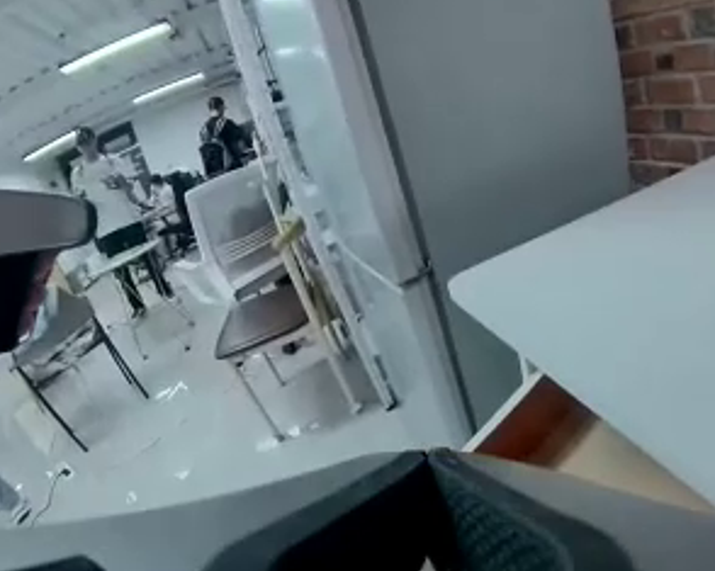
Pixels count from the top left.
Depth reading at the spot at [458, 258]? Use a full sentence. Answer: Looking through the camera, the spot at [458, 258] is about 538 millimetres away.
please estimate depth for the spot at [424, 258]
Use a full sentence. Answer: The depth of the spot at [424, 258] is 522 millimetres.
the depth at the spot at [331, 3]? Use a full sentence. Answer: The depth of the spot at [331, 3] is 370 millimetres.
